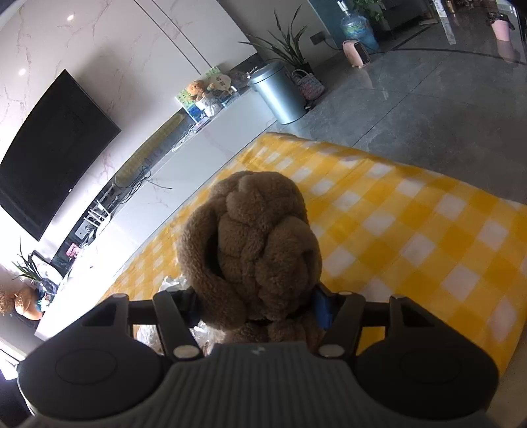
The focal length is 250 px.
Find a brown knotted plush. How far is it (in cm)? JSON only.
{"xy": [254, 244], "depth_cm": 10.3}
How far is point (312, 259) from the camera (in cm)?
10.9
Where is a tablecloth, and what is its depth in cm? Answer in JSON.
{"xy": [412, 230], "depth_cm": 21.1}
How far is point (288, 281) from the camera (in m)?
0.10
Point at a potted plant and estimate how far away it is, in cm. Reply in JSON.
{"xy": [287, 49], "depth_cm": 151.9}
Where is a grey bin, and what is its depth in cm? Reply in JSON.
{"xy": [280, 92], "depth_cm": 138.8}
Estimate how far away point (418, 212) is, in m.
0.22
